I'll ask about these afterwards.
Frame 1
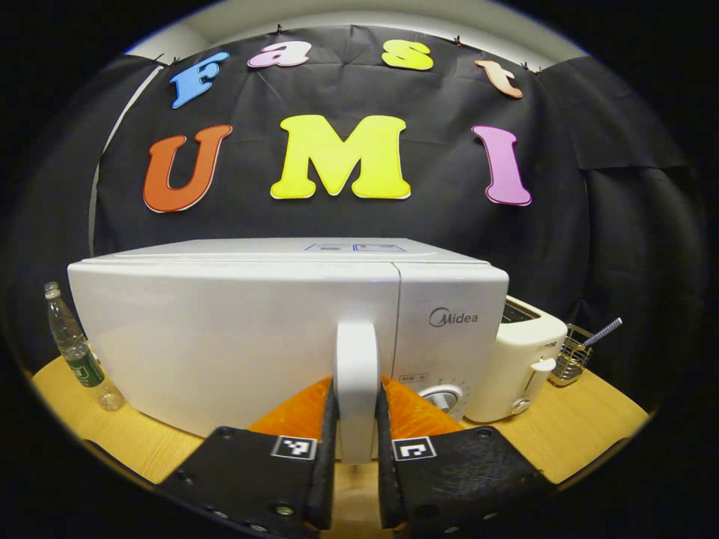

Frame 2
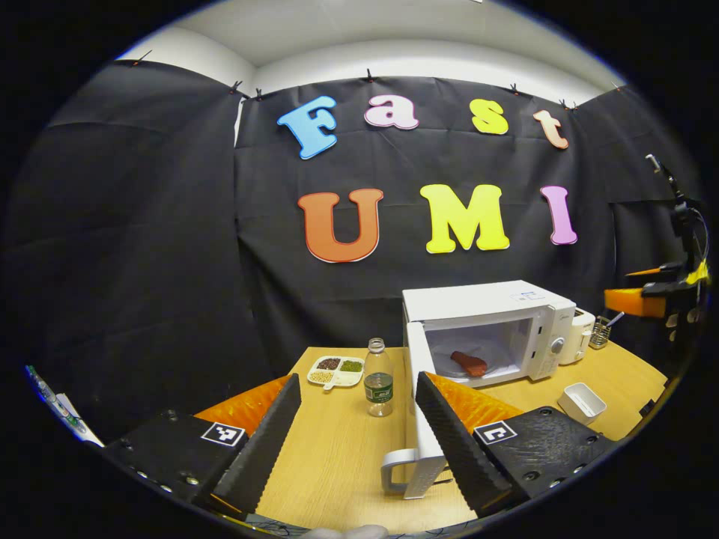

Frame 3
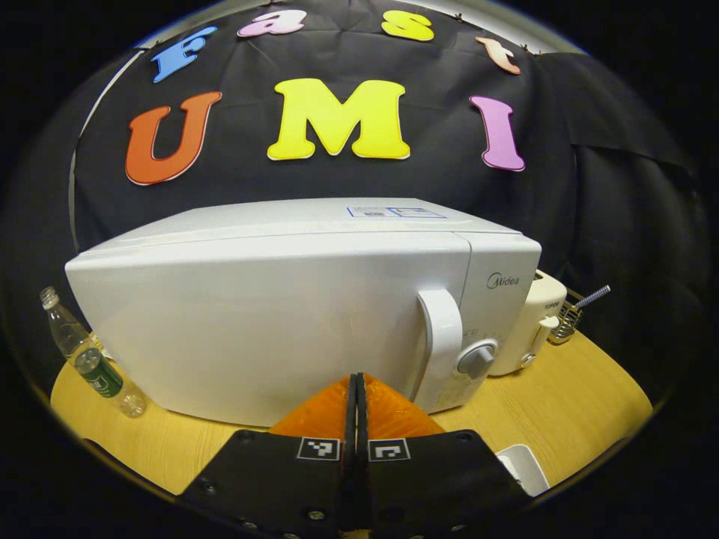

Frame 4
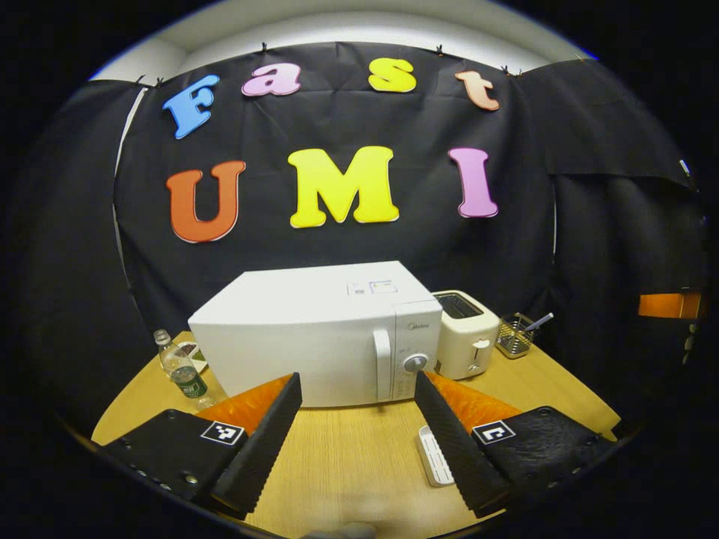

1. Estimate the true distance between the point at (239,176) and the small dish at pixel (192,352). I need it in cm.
62.1cm
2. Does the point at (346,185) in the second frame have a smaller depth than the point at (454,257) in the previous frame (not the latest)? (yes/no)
no
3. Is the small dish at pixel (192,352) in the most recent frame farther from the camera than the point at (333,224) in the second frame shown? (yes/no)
no
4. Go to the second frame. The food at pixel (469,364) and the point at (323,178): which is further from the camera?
the point at (323,178)
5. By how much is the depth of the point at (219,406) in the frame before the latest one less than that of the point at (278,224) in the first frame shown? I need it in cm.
37.8cm
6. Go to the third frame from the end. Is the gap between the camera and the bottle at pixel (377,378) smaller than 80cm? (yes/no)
yes
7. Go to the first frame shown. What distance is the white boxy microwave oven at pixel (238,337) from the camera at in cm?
11.9cm
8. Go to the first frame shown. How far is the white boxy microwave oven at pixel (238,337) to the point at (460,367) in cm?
13.9cm
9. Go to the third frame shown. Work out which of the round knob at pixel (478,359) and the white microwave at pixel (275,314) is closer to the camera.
the white microwave
